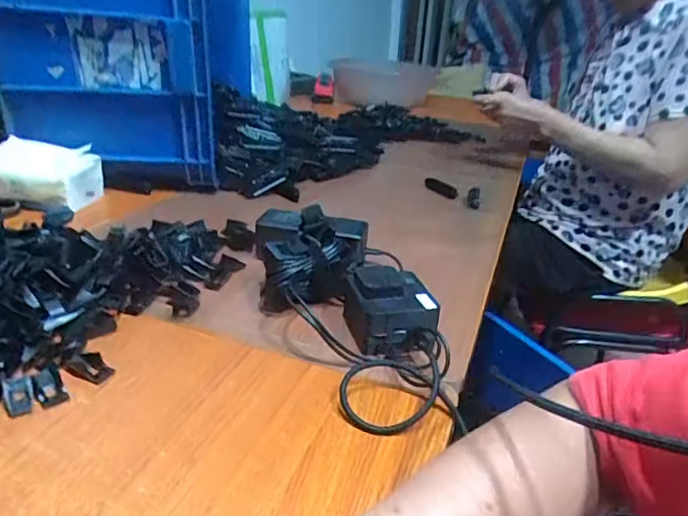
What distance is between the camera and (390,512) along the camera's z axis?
256 millimetres

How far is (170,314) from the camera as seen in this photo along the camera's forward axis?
0.510 meters

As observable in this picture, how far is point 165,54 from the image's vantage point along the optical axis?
2.552 feet

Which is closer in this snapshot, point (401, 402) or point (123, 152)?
point (401, 402)

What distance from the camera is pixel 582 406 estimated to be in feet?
0.977

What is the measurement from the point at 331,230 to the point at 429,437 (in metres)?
0.241

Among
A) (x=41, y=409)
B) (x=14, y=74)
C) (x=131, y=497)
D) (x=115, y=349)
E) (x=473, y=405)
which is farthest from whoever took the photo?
(x=473, y=405)

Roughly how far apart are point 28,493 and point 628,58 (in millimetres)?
1156

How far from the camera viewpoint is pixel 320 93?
1.804 metres

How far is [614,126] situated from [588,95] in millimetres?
134

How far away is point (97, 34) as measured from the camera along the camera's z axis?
30.40 inches

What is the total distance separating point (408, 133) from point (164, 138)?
2.272 ft

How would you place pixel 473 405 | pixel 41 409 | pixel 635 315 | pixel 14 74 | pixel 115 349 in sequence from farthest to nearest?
pixel 635 315, pixel 473 405, pixel 14 74, pixel 115 349, pixel 41 409

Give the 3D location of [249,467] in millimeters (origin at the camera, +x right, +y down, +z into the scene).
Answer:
(-65, 143, 360)

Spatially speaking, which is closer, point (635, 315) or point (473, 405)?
point (473, 405)

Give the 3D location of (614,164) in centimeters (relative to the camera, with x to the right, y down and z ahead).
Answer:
(50.3, -17.3, 97.6)

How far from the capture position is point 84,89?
0.805 m

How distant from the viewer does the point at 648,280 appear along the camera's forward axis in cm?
105.4

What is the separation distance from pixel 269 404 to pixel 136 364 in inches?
4.99

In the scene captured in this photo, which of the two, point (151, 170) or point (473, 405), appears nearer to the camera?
point (151, 170)

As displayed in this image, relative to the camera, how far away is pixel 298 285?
51.8cm

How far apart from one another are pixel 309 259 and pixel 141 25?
49.1 cm

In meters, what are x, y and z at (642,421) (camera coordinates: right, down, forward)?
(0.152, 0.083, 0.268)
